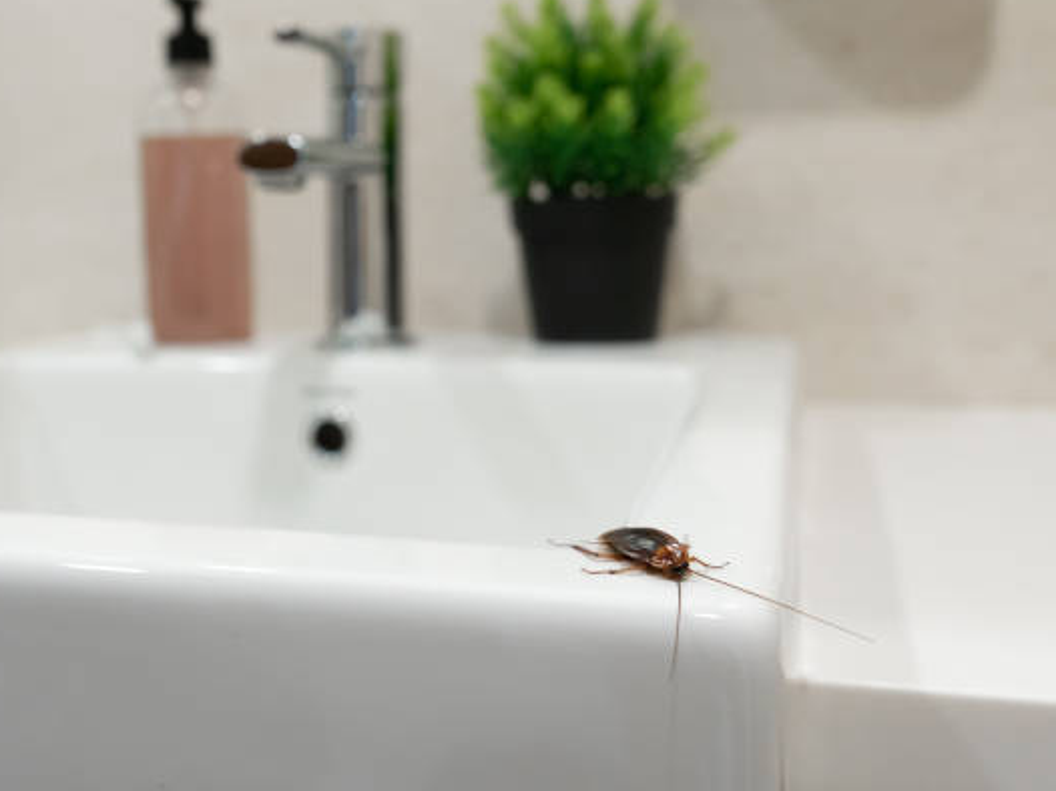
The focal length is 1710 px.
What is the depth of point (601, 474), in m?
0.86
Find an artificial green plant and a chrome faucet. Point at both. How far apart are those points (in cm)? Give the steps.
Artificial green plant: at (593, 103), depth ≈ 88.8 cm
Chrome faucet: at (354, 181), depth ≈ 93.0 cm
Offset across the image ≈ 13.1 cm
Depth offset = 93.0 - 88.8 = 4.2 cm
Total distance = √(offset across the image² + depth offset²) = √(13.1² + 4.2²) = 13.8 cm
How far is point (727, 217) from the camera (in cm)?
97.1
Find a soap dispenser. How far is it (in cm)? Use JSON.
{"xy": [193, 197], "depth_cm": 92.3}
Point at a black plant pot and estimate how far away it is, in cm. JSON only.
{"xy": [595, 266], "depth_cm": 90.2}
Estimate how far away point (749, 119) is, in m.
0.96
